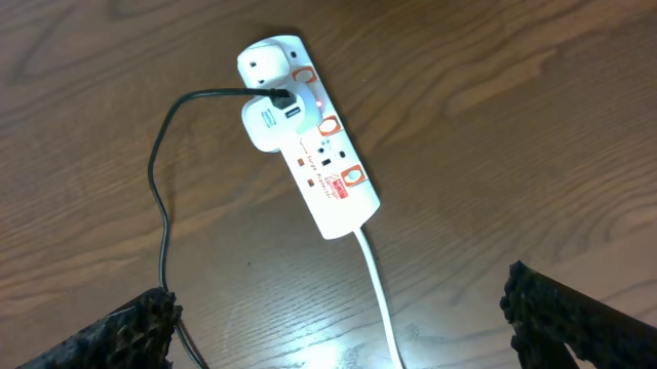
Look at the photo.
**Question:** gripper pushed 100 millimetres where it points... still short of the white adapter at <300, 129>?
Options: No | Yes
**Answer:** Yes

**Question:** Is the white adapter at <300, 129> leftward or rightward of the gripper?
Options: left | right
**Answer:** left

